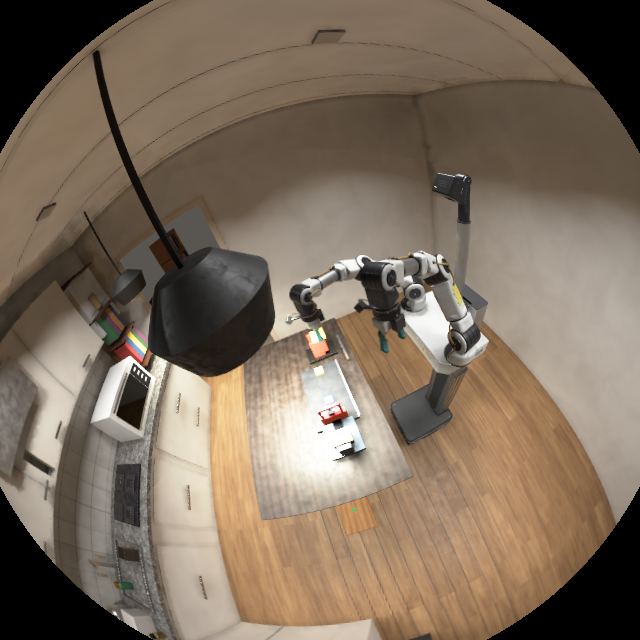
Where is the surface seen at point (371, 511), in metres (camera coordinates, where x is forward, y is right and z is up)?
(1.264, 0.424, -1.577)

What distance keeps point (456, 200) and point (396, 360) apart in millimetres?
2046

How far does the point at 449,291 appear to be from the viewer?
1.993ft

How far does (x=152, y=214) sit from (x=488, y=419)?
2.57 m

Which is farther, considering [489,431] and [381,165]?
[381,165]

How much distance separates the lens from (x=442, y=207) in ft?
7.10

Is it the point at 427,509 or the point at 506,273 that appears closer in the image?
the point at 427,509

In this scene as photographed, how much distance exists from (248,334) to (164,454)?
1965 mm

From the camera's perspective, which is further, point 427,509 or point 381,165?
point 381,165

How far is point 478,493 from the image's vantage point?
1.05 metres

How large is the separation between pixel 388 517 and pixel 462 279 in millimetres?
1838

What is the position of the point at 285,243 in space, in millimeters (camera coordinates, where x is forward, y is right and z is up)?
(2216, -370, 821)

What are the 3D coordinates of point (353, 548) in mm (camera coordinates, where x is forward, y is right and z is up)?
(1049, 273, -1862)

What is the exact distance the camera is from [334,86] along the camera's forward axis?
1.02 meters

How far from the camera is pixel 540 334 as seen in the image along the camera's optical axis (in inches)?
53.26

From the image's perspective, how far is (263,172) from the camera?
5.549 ft

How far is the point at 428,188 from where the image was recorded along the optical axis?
2152 mm

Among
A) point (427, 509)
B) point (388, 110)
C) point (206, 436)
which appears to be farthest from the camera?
point (206, 436)

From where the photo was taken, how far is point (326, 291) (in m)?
2.74

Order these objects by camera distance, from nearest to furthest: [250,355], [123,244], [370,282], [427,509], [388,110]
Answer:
[370,282]
[250,355]
[427,509]
[388,110]
[123,244]

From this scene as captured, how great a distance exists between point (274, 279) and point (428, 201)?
2.20m

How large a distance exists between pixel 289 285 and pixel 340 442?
6.629 ft

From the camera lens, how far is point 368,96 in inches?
52.76
